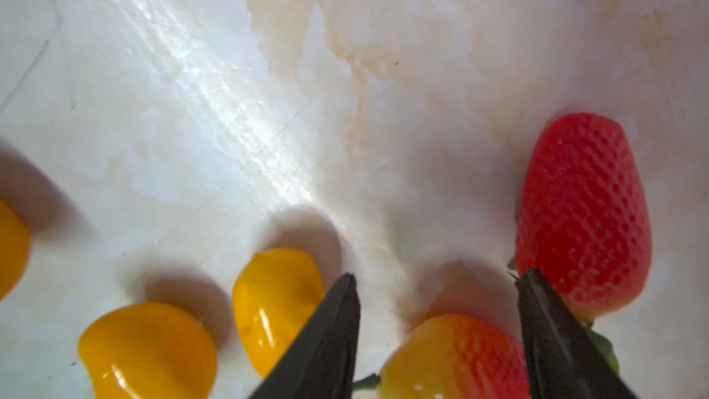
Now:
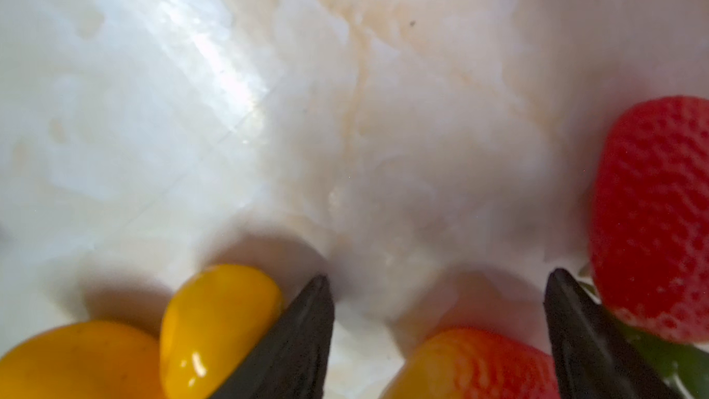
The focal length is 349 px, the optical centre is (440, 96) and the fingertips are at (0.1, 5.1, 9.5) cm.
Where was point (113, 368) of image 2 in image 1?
[170, 336]
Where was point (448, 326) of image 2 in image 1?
[441, 309]
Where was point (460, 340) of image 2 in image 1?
[452, 323]
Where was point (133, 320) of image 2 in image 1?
[180, 302]
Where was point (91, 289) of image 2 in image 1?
[150, 277]
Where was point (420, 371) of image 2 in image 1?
[423, 348]
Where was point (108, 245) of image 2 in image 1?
[168, 240]
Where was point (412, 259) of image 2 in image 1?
[406, 250]
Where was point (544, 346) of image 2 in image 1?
[516, 334]
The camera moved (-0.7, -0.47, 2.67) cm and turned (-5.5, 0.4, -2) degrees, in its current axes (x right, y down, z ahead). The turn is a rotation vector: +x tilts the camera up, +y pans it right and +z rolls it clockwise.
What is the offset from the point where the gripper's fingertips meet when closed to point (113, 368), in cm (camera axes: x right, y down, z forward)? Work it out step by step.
Match in image 1: (170, 336)
Lens distortion: small
With the camera's turn undone = (170, 336) rotated by (5.5, -0.4, 2) degrees = (174, 282)
Disparity in y = 282 - 368 = -86 px
Pixels from centre = 282 - 96 = 186 px
Depth = (focal length * move down - pixels from centre * move ahead) / disparity = (349 * (-0.47) - 186 * 2.67) / (-86) = (-164.03 - 496.62) / (-86) = -660.65 / (-86) = 7.7 cm
Right of the camera ≈ -7.2 cm
Down from the camera ≈ 5.6 cm
Offset = (right, down, depth) - fingertips = (-7.2, 5.6, 7.7) - (0.1, 5.1, 9.5) = (-7.3, 0.5, -1.8) cm
Between the fingers? no
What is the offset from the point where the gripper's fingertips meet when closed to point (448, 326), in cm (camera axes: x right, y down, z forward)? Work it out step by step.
Match in image 1: (441, 309)
Lens distortion: small
With the camera's turn undone = (441, 309) rotated by (5.5, -0.4, 2) degrees = (432, 265)
Disparity in y = 265 - 326 = -61 px
Pixels from centre = 265 - 96 = 169 px
Depth = (focal length * move down - pixels from centre * move ahead) / disparity = (349 * (-0.47) - 169 * 2.67) / (-61) = (-164.03 - 451.23) / (-61) = -615.26 / (-61) = 10.1 cm
Right of the camera ≈ 0.2 cm
Down from the camera ≈ 6.2 cm
Offset = (right, down, depth) - fingertips = (0.2, 6.2, 10.1) - (0.1, 5.1, 9.5) = (0.1, 1.1, 0.6) cm
Between the fingers? maybe
